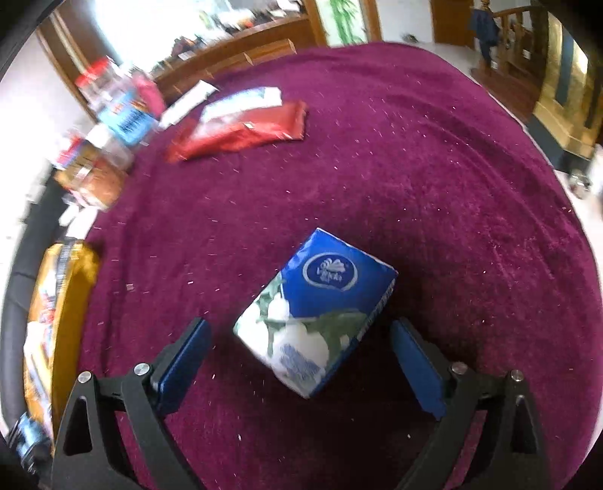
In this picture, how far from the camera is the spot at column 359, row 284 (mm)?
107 millimetres
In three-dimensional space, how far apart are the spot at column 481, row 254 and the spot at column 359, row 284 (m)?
0.090 metres
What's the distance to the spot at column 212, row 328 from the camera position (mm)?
144 millimetres
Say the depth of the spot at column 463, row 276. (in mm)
115 millimetres
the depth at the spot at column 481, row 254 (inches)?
4.6 inches
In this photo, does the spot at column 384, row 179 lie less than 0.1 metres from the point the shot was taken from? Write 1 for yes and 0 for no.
0
